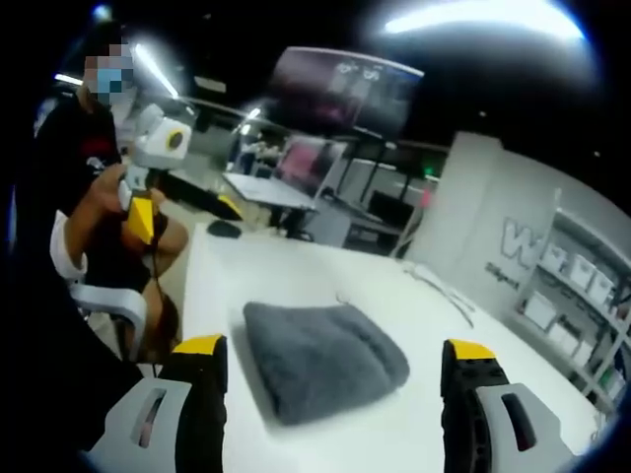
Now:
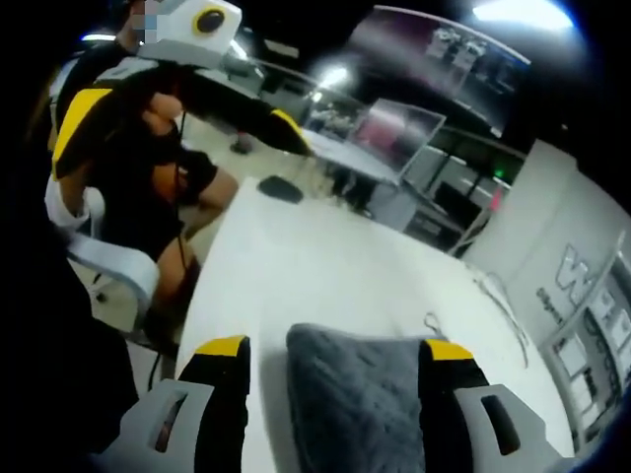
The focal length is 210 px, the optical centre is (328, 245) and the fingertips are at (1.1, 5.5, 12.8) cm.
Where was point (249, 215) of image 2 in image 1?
[206, 253]
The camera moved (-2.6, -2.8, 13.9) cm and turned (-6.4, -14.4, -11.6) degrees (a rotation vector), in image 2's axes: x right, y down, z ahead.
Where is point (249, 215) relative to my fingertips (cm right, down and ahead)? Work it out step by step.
In image 1: (206, 253)
Lens distortion: too large to triangulate
Estimated depth ≈ 32.6 cm
Right of the camera ≈ -12.9 cm
Down from the camera ≈ -5.0 cm
From the fingertips = (right, down, depth) − fingertips = (-12.9, -5.0, 32.6) − (1.1, 5.5, 12.8) = (-14.0, -10.5, 19.8) cm
Would the fingertips close on that exact spot? no
